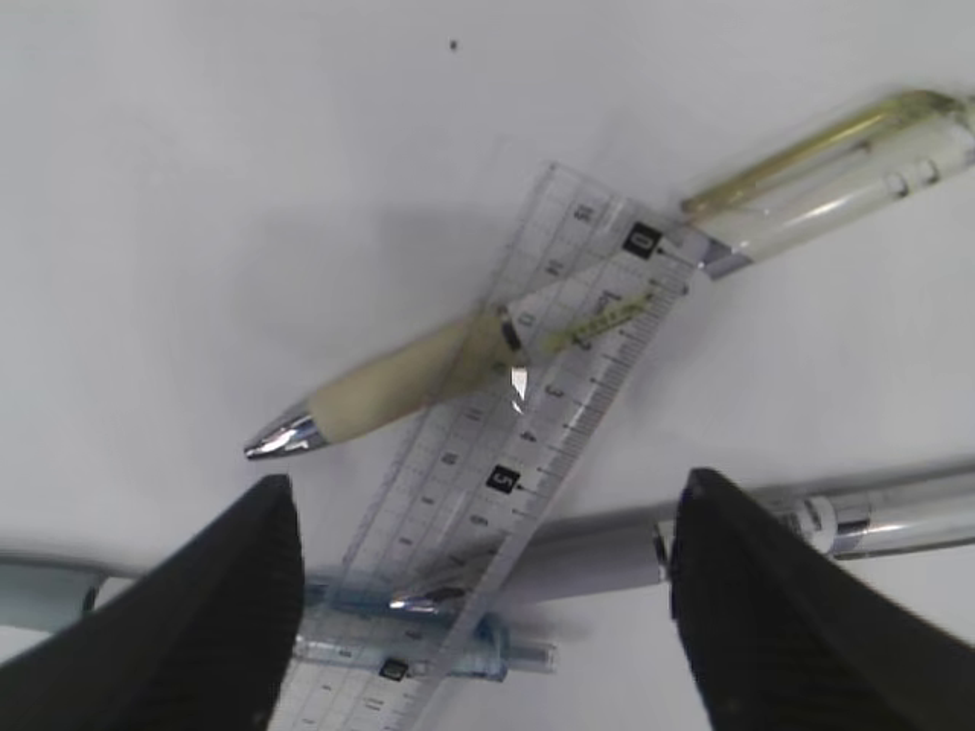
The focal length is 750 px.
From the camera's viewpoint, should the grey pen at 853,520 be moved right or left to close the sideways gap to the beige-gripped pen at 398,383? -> Left.
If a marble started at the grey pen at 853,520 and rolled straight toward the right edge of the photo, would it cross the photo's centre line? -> No.
